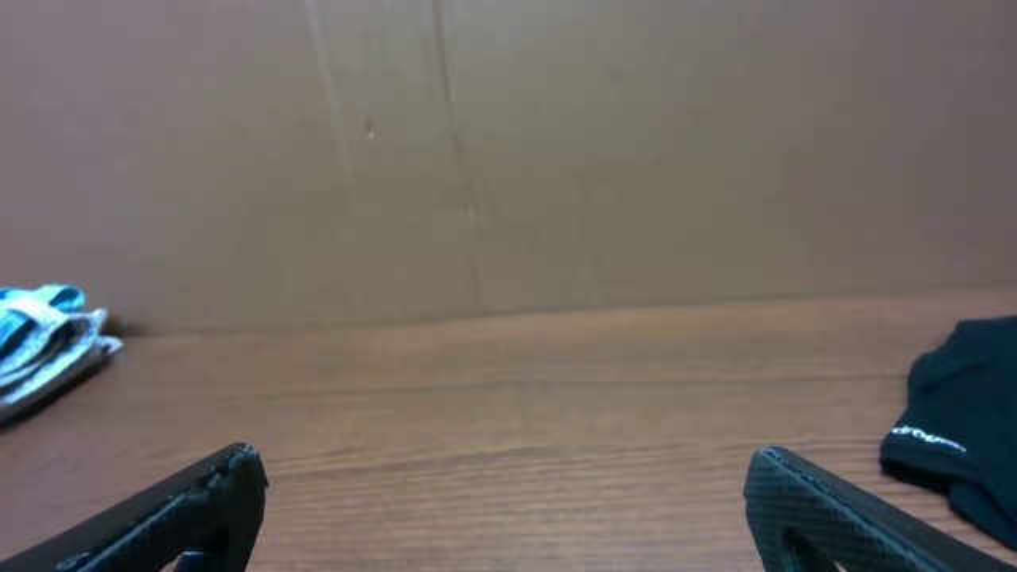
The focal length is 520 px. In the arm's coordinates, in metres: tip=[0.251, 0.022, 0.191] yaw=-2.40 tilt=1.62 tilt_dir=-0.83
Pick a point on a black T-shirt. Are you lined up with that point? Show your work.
Black T-shirt: at (962, 415)
Spot straight below the gripper: below the picture
Offset right in the picture: about 0.292 m
Offset up in the picture: about 0.221 m
Picture right, in the arm's axes = (cos(yaw), sin(yaw)) = (cos(-2.40), sin(-2.40)) = (-0.737, -0.675)
Picture up, in the arm's axes = (-sin(yaw), cos(yaw)) = (0.675, -0.737)
Move = offset right * picture right + offset up * picture up = 0.292 * (-0.737, -0.675) + 0.221 * (0.675, -0.737) = (-0.066, -0.360) m
New position = tip + move = (0.251, 0.022) + (-0.066, -0.360) = (0.185, -0.338) m
Length of the move = sqrt((-0.066)^2 + (-0.360)^2) = 0.366 m
Lined up (within 0.02 m)? 0.366 >= 0.02, so no
